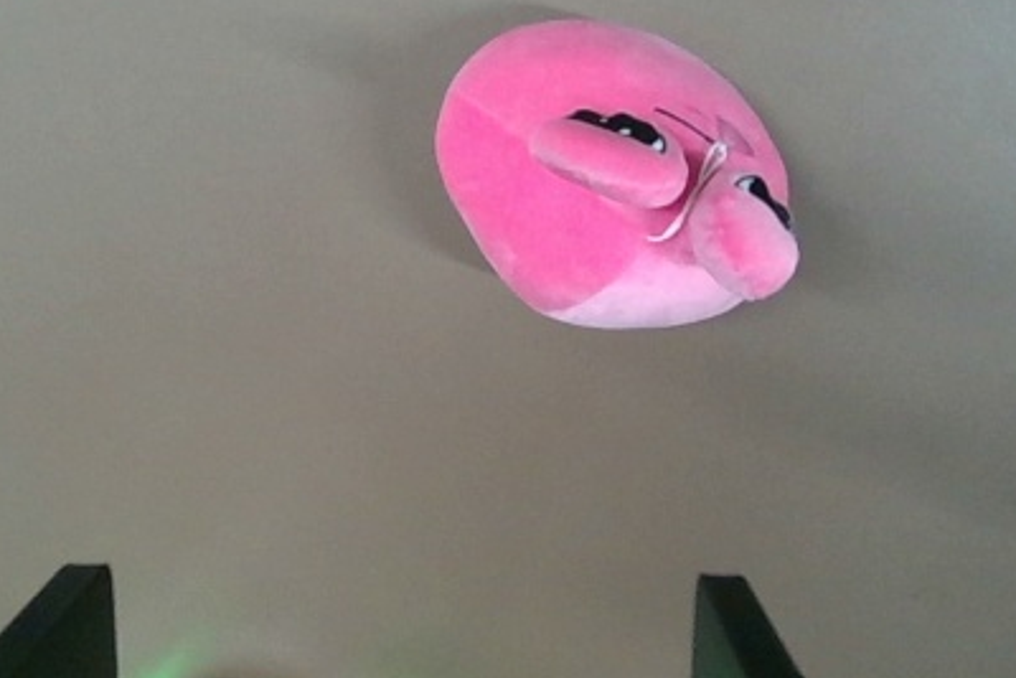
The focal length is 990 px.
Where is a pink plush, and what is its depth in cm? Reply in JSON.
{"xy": [615, 176], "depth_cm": 38.4}
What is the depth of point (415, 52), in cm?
56.3
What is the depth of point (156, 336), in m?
0.63
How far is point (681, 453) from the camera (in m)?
0.63
